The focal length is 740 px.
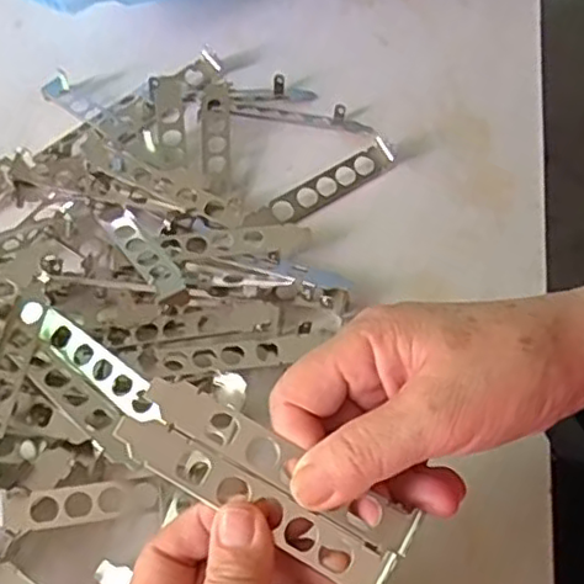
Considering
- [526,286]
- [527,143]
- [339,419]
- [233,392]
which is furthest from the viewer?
[527,143]

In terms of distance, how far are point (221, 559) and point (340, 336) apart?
0.096 meters

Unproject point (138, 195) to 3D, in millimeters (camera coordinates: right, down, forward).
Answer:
(-96, -60, 473)

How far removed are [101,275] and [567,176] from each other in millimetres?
1118

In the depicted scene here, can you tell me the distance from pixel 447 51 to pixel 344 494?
0.392 meters

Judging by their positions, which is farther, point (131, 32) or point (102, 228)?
point (131, 32)

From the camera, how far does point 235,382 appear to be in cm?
38.4

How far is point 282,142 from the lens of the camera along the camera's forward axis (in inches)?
19.87

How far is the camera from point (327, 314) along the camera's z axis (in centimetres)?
42.8

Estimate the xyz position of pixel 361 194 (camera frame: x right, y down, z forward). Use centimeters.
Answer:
(4.5, -6.3, 47.7)

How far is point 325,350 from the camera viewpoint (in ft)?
0.968

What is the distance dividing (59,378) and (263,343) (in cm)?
10.8

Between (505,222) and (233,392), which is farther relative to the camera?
(505,222)

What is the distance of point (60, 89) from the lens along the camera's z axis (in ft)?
1.760

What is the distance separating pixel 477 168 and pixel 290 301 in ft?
0.532

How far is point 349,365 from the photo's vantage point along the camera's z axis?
0.954 feet

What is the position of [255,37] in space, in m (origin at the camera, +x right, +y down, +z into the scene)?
(-0.027, -0.194, 0.575)

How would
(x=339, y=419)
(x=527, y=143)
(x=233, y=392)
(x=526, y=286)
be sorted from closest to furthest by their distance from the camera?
(x=339, y=419) < (x=233, y=392) < (x=526, y=286) < (x=527, y=143)

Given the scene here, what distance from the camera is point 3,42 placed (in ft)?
1.900

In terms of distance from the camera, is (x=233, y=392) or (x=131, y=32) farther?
(x=131, y=32)

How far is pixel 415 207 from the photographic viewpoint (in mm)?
473

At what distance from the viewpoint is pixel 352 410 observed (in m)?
0.303

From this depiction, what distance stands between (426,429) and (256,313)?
17.1 centimetres
